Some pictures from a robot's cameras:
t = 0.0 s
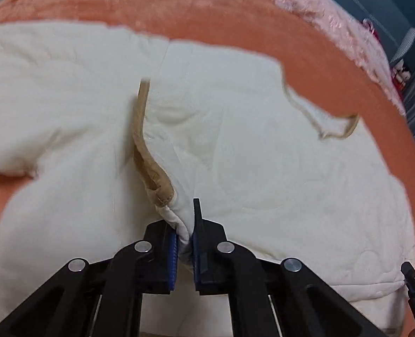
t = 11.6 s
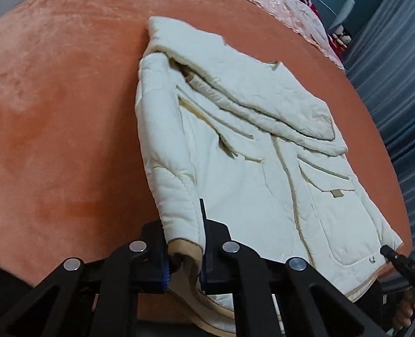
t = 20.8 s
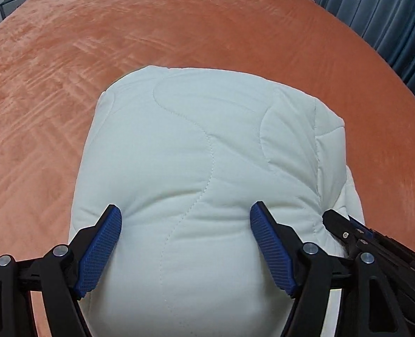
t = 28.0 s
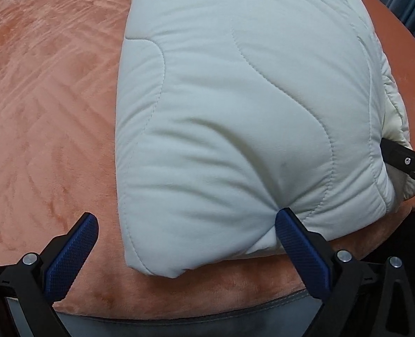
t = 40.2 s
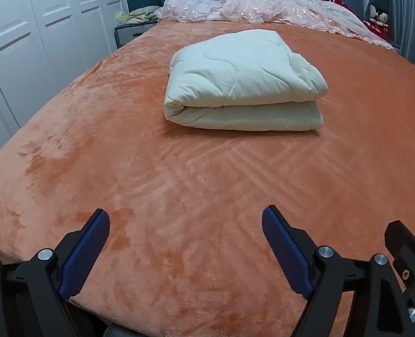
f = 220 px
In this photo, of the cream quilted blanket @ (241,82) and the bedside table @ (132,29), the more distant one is the bedside table.
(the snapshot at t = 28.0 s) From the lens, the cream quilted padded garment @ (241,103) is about 10 centimeters away.
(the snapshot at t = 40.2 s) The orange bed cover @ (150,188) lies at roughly 26 centimeters from the camera.
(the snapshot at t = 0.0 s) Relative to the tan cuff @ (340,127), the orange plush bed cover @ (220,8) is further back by 12 centimeters.
